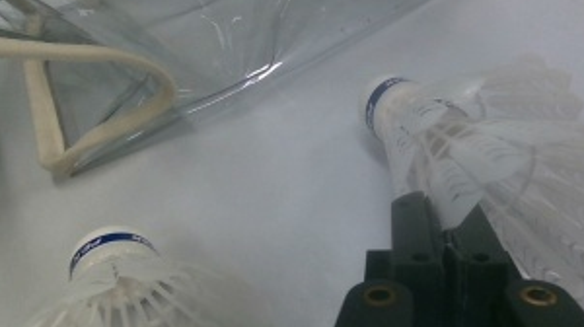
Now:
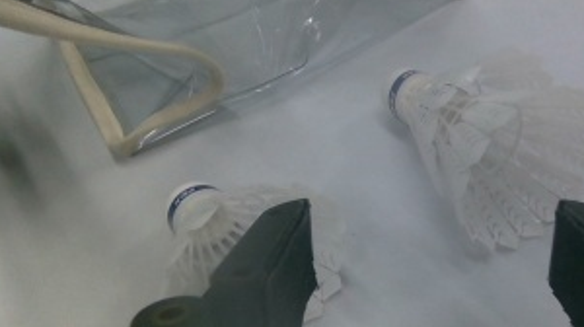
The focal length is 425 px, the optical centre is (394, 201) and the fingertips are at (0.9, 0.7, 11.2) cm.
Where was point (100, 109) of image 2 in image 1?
[44, 118]
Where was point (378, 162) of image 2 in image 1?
[348, 196]
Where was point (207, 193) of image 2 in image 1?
[117, 247]
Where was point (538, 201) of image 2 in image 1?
[546, 268]
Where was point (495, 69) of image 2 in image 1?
[505, 84]
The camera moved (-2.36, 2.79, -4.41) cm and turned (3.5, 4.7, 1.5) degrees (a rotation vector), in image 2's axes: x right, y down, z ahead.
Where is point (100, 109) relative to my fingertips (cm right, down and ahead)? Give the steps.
In image 1: (44, 118)
Lens distortion: small
With the camera's turn undone = (44, 118) rotated by (-3.5, -4.7, -1.5) degrees = (-17, 150)
Parallax in x = -17 - 100 = -117 px
Pixels from centre = -17 - 394 = -411 px
Depth = (focal length × move right - pixels from centre × move ahead) / parallax = (425 × (-2.36) - (-411) × (-4.41)) / (-117) = (-1003 - 1812.51) / (-117) = -2815.51 / (-117) = 24.1 cm
Right of the camera ≈ -16.9 cm
Down from the camera ≈ -5.2 cm
Offset = (right, down, depth) - fingertips = (-16.9, -5.2, 24.1) - (0.9, 0.7, 11.2) = (-17.8, -5.9, 12.9) cm
Would closing now pinch that exact spot? no
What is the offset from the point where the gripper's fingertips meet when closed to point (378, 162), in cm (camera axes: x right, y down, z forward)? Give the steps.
In image 1: (348, 196)
Lens distortion: small
With the camera's turn undone = (348, 196) rotated by (-3.5, -4.7, -1.5) degrees = (312, 224)
Parallax in x = 312 - 378 = -66 px
Pixels from centre = 312 - 394 = -82 px
Depth = (focal length × move right - pixels from centre × move ahead) / parallax = (425 × (-2.36) - (-82) × (-4.41)) / (-66) = (-1003 - 361.62) / (-66) = -1364.62 / (-66) = 20.7 cm
Right of the camera = (x - centre x) × depth / focal length = (378 - 394) × 20.7 / 425 = -0.8 cm
Down from the camera = (y - centre y) × depth / focal length = (162 - 201) × 20.7 / 425 = -1.9 cm
Offset = (right, down, depth) - fingertips = (-0.8, -1.9, 20.7) - (0.9, 0.7, 11.2) = (-1.7, -2.6, 9.5) cm
Would closing now pinch that exact spot? no
